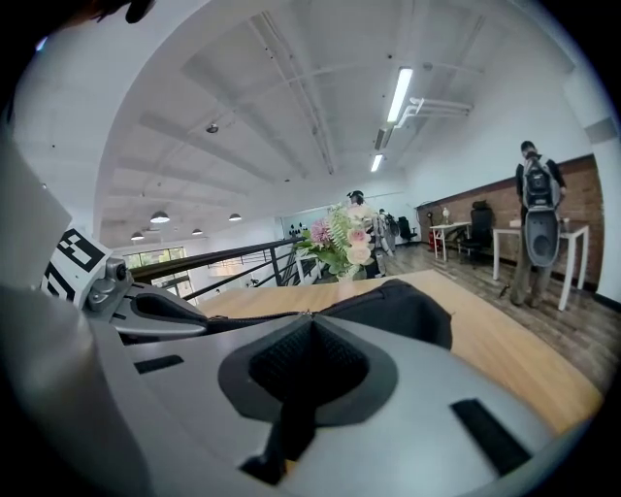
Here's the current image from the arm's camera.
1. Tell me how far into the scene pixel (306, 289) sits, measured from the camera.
Roughly 0.69 meters.
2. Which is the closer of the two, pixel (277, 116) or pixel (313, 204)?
Pixel (277, 116).
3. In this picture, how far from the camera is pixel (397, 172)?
Roughly 4.76 meters.
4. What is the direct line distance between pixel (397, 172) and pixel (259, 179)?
Roughly 5.23 meters.
